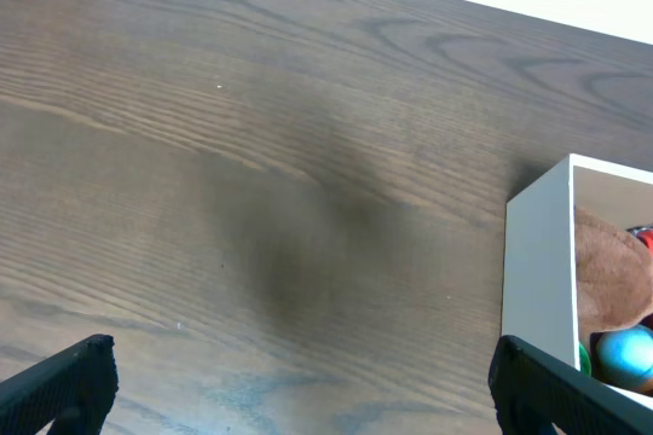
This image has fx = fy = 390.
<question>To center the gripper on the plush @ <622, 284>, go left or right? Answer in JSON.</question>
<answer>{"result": "right"}</answer>
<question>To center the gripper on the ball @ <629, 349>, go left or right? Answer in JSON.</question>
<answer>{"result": "right"}</answer>
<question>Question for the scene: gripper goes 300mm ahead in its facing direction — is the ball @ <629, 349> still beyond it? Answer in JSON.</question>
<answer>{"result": false}</answer>
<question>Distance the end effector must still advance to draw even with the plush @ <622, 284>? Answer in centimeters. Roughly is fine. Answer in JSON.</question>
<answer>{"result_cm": 18}</answer>
